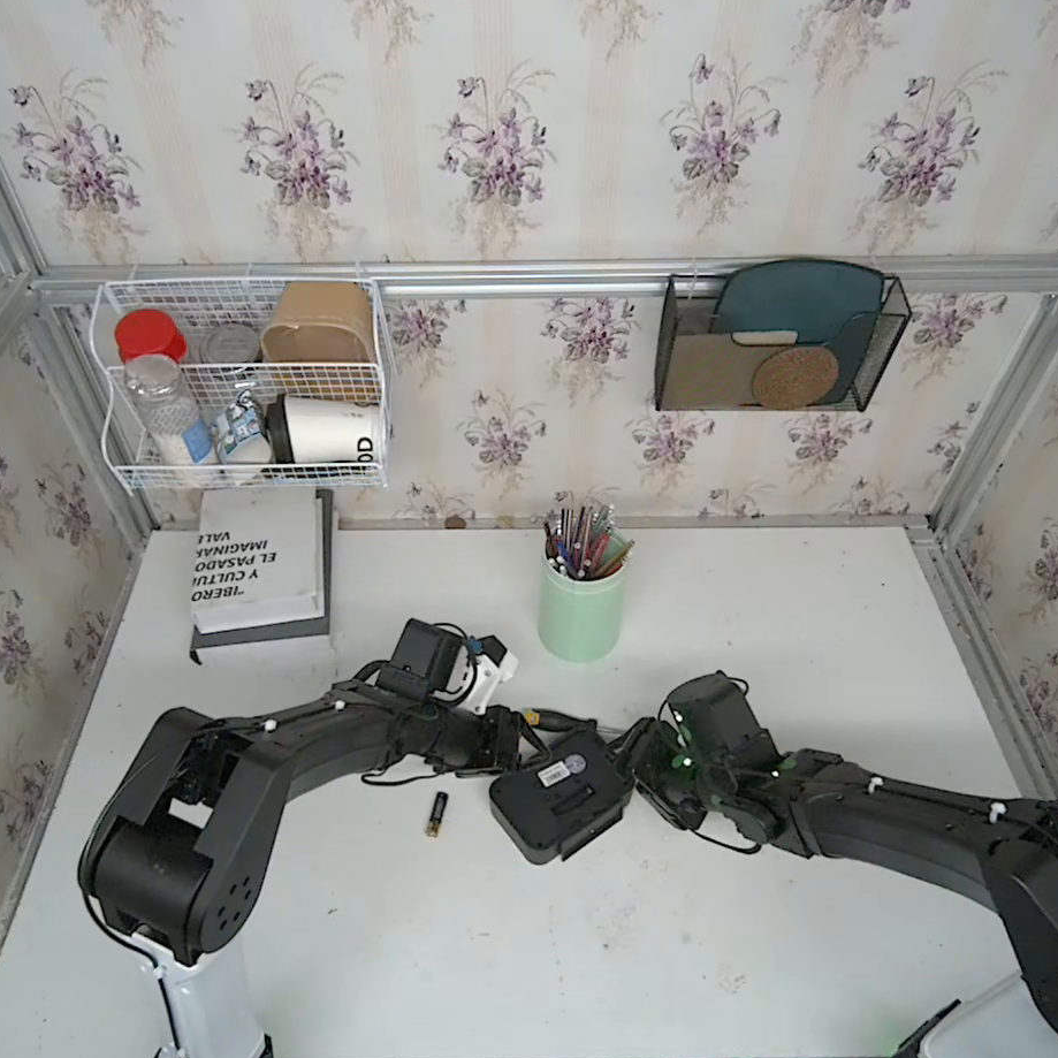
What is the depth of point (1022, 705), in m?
1.09
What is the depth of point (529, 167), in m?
0.91
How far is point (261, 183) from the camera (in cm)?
91.0
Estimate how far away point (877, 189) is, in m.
0.92
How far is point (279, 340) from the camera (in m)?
0.91
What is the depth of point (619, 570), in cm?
97.2
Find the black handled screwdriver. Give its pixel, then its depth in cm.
(549, 718), 99.8 cm
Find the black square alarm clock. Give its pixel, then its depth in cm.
(552, 807), 91.0 cm
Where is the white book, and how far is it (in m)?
(259, 560), 1.074 m
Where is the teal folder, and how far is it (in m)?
(829, 305), 0.960 m
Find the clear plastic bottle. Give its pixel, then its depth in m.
(162, 400), 0.874 m
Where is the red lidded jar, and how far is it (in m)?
(139, 330), 0.939 m
